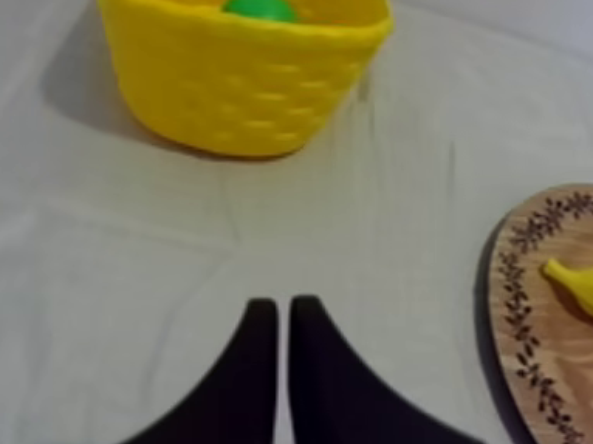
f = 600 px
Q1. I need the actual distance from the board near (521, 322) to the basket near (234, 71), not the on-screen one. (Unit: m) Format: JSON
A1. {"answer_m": 0.239}

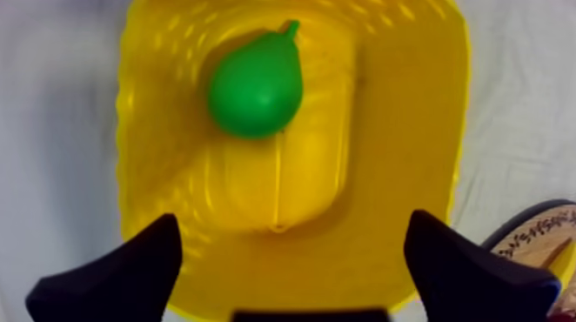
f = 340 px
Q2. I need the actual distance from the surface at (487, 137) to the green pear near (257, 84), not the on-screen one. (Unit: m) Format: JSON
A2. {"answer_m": 0.242}

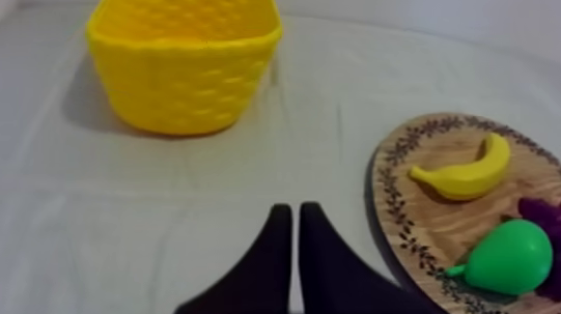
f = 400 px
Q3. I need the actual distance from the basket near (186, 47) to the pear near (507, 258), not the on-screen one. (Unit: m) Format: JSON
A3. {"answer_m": 0.326}

